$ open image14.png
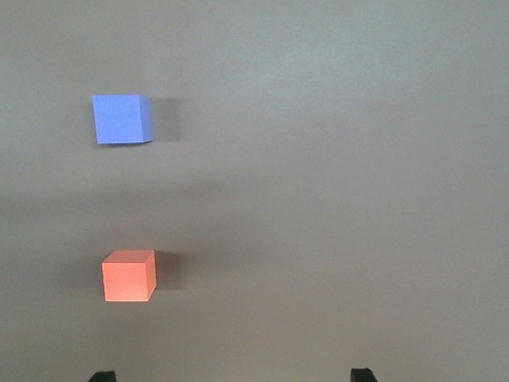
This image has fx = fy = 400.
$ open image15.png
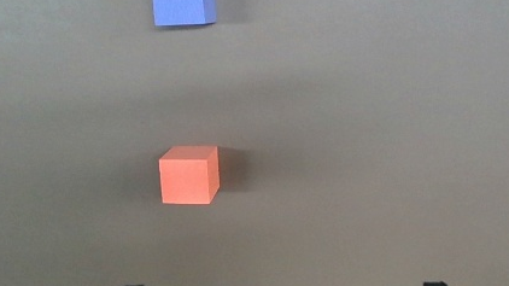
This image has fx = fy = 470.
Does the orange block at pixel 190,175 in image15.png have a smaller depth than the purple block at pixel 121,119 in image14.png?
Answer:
no
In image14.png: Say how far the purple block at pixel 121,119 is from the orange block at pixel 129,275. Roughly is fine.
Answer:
22cm
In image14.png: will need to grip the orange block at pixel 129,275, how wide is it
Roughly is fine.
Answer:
8cm
